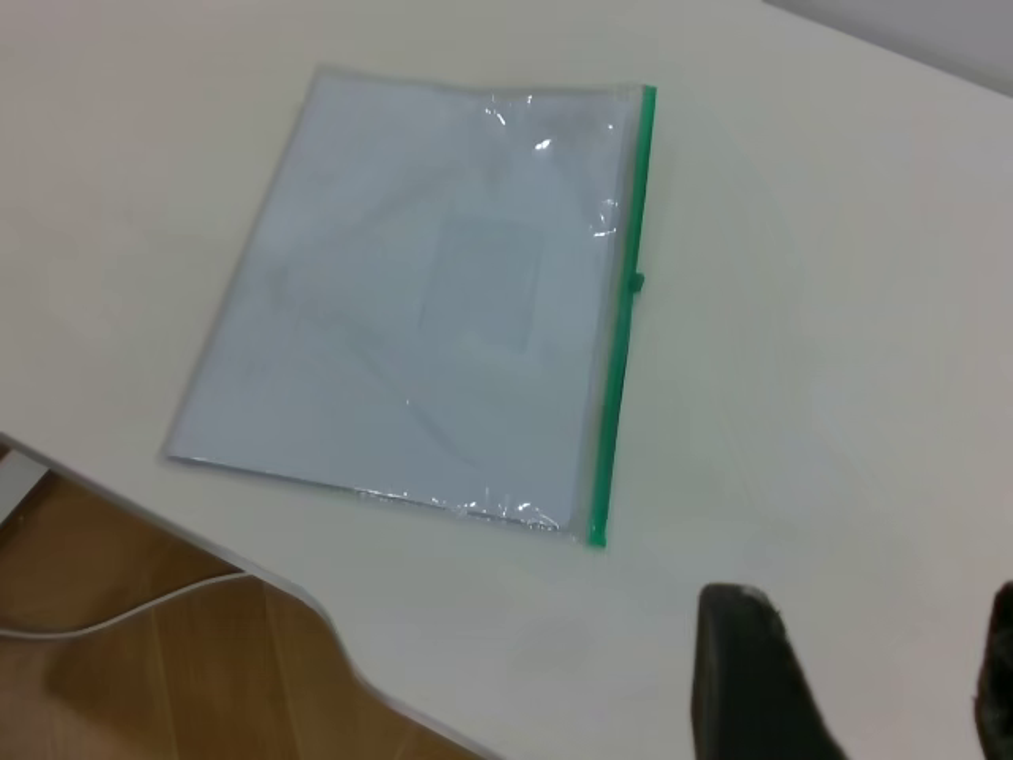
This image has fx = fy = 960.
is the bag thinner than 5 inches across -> no
